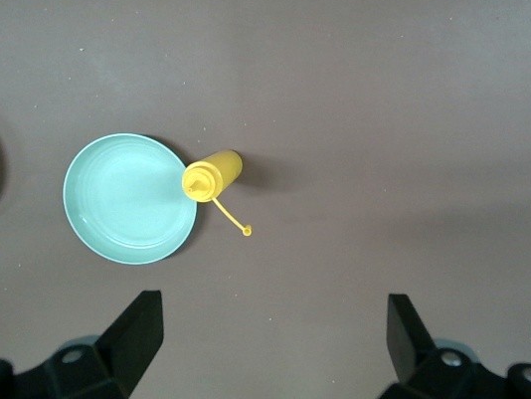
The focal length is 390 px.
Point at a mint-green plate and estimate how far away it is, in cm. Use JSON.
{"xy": [129, 210], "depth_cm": 58.5}
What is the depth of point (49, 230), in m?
0.60
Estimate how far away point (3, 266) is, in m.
0.61
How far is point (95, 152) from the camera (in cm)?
56.4
